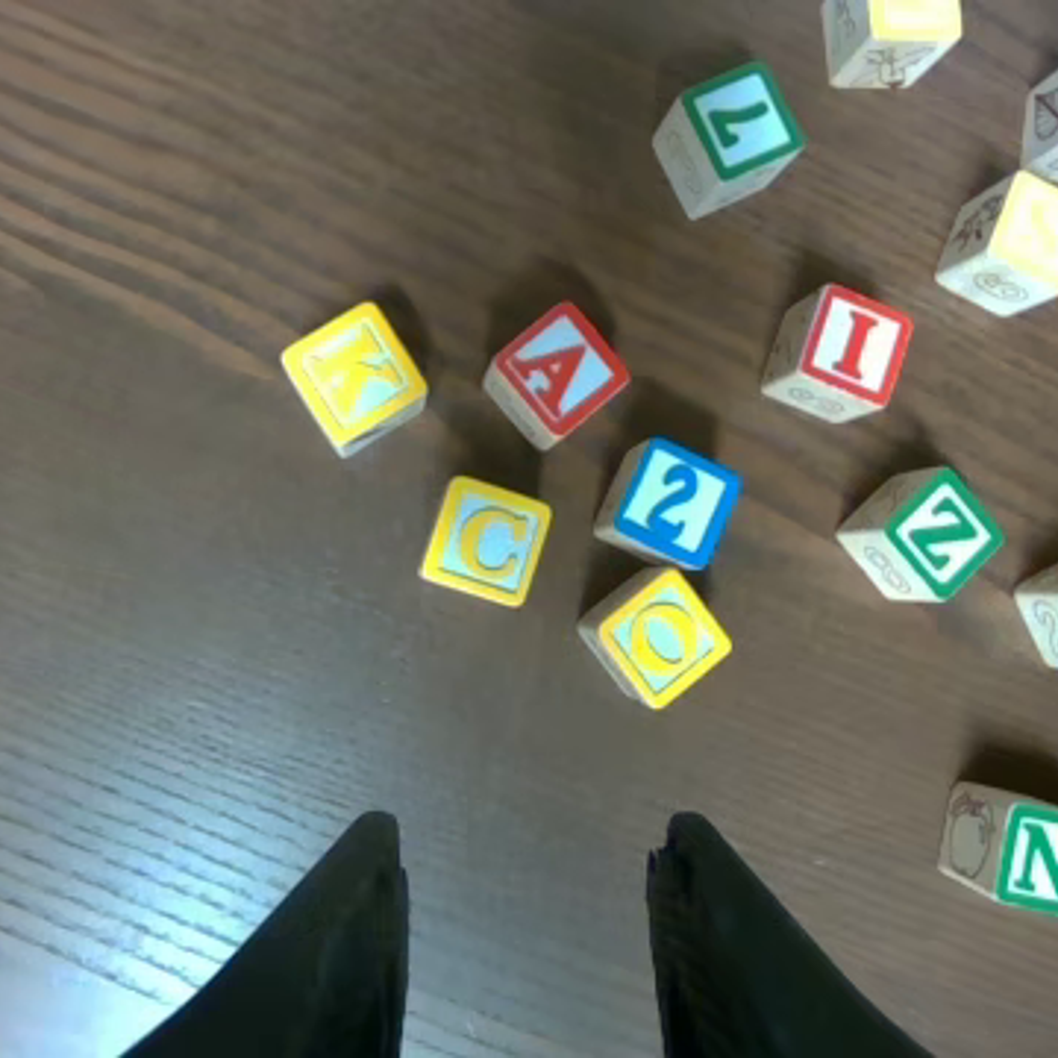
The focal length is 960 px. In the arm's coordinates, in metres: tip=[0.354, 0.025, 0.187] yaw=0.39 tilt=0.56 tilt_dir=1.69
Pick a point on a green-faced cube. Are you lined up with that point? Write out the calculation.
Green-faced cube: pixel (727, 142)
Spot straight below the gripper: (410, 691)
Error right in the image ≈ 0.087 m
Error up in the image ≈ 0.162 m
Image right, in the arm's axes = (cos(yaw), sin(yaw)) = (cos(0.39), sin(0.39)) = (0.925, 0.380)
Image up, in the arm's axes = (-sin(yaw), cos(yaw)) = (-0.380, 0.925)
Move = error right · image right + error up · image up = 0.087 · (0.925, 0.380) + 0.162 · (-0.380, 0.925) = (0.019, 0.183) m
Target = tip + move = (0.354, 0.025) + (0.019, 0.183) = (0.373, 0.208) m
Distance to move = √(0.019² + 0.183²) = 0.184 m
Lined up (within 0.02 m)? 0.184 ≥ 0.02, so no
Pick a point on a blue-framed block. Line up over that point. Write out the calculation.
Blue-framed block: pixel (695, 480)
Spot straight below the gripper: (410, 691)
Error right in the image ≈ 0.077 m
Error up in the image ≈ 0.062 m
Image right, in the arm's axes = (cos(yaw), sin(yaw)) = (cos(0.39), sin(0.39)) = (0.925, 0.380)
Image up, in the arm's axes = (-sin(yaw), cos(yaw)) = (-0.380, 0.925)
Move = error right · image right + error up · image up = 0.077 · (0.925, 0.380) + 0.062 · (-0.380, 0.925) = (0.048, 0.087) m
Target = tip + move = (0.354, 0.025) + (0.048, 0.087) = (0.402, 0.112) m
Distance to move = √(0.048² + 0.087²) = 0.099 m
Already lined up (within 0.02 m)? 0.099 ≥ 0.02, so no
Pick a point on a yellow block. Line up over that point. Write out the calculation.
Yellow block: pixel (492, 524)
Spot straight below the gripper: (410, 691)
Error right in the image ≈ 0.020 m
Error up in the image ≈ 0.048 m
Image right, in the arm's axes = (cos(yaw), sin(yaw)) = (cos(0.39), sin(0.39)) = (0.925, 0.380)
Image up, in the arm's axes = (-sin(yaw), cos(yaw)) = (-0.380, 0.925)
Move = error right · image right + error up · image up = 0.020 · (0.925, 0.380) + 0.048 · (-0.380, 0.925) = (0.000, 0.052) m
Target = tip + move = (0.354, 0.025) + (0.000, 0.052) = (0.354, 0.077) m
Distance to move = √(0.000² + 0.052²) = 0.052 m
Already lined up (within 0.02 m)? 0.052 ≥ 0.02, so no
